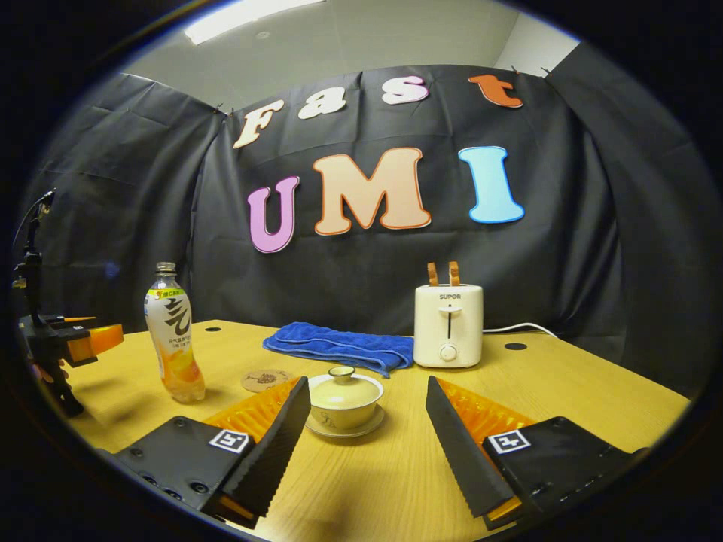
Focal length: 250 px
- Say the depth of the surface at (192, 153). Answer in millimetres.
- The surface at (192, 153) sits about 994 millimetres away.
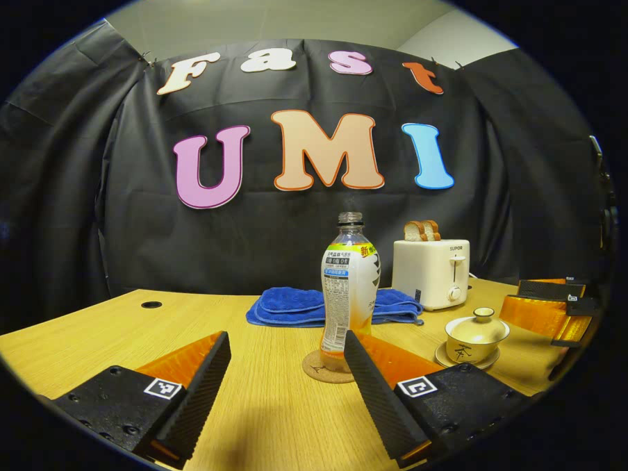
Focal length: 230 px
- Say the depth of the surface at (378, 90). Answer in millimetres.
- The surface at (378, 90) sits about 847 millimetres away.
